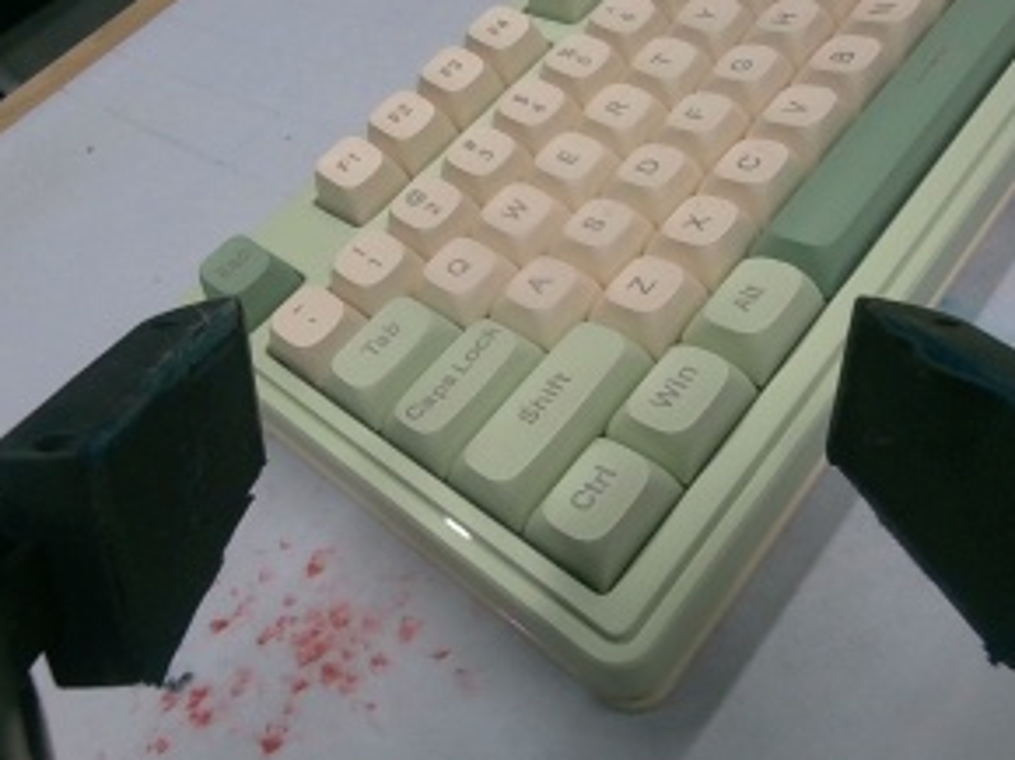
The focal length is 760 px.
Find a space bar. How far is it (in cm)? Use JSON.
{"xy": [824, 229], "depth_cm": 14.3}
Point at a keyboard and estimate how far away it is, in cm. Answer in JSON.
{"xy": [694, 155], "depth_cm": 16.6}
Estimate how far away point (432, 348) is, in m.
0.155
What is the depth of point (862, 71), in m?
0.163
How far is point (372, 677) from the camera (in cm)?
14.9
